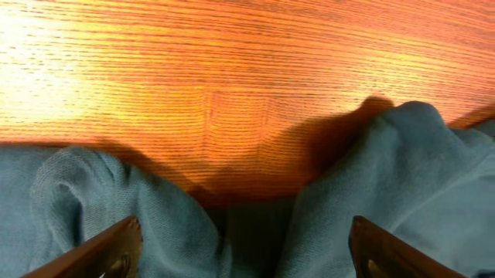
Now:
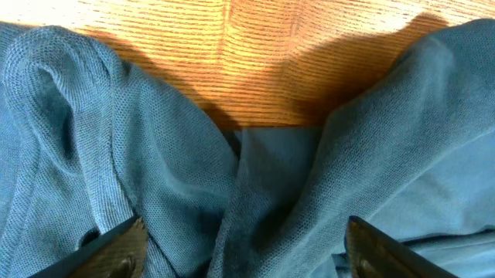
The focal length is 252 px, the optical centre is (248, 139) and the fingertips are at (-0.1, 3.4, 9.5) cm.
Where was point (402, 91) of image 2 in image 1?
[354, 171]
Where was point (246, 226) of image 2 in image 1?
out of view
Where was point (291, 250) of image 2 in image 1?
out of view
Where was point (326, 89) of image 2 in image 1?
[298, 164]
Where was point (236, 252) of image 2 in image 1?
out of view
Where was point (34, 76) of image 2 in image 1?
[55, 189]
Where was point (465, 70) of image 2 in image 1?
[408, 144]
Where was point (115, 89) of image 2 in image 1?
[118, 191]
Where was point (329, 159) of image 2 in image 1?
[297, 236]
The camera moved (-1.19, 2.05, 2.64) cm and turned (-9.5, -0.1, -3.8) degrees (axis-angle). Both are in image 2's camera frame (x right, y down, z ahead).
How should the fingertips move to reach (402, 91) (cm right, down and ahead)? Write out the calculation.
Match in image 1: (354, 171)
Lens distortion: small
Corrected for the turn = (354, 171) rotated by (9.5, 0.1, 3.8) degrees = (353, 136)
Shift in x = 353 - 402 = -49 px
Pixels from centre = 353 - 248 = 105 px
Depth = (focal length * move right - pixels from centre * move ahead) / shift = (252 * (-1.19) - 105 * 2.64) / (-49) = (-299.88 - 277.2) / (-49) = -577.08 / (-49) = 11.8 cm
Right of the camera = (x - centre x) * depth / focal length = (402 - 248) * 11.8 / 252 = 7.2 cm
Down from the camera = (y - centre y) * depth / focal length = (91 - 139) * 11.8 / 252 = -2.2 cm
From the fingertips = (right, down, depth) - fingertips = (7.2, -2.2, 11.8) - (-0.1, 3.4, 9.5) = (7.3, -5.6, 2.3) cm
Between the fingers? no
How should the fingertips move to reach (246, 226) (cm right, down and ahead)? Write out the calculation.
Match in image 1: out of view, so can't triangulate
Depth by eye ≈ 13.1 cm
Right of the camera = (x - centre x) * depth / focal length = (246 - 248) * 13.1 / 252 = -0.1 cm
Down from the camera = (y - centre y) * depth / focal length = (226 - 139) * 13.1 / 252 = 4.5 cm
From the fingertips = (right, down, depth) - fingertips = (-0.1, 4.5, 13.1) - (-0.1, 3.4, 9.5) = (0.0, 1.1, 3.6) cm
Between the fingers? no
